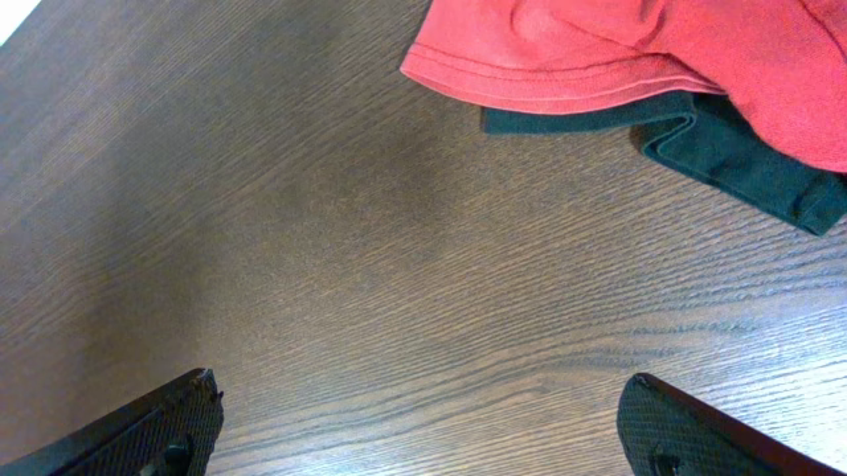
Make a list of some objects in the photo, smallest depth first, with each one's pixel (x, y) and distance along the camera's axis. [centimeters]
1. red cloth: [782, 64]; 16.1 cm
2. dark green cloth: [704, 138]; 18.6 cm

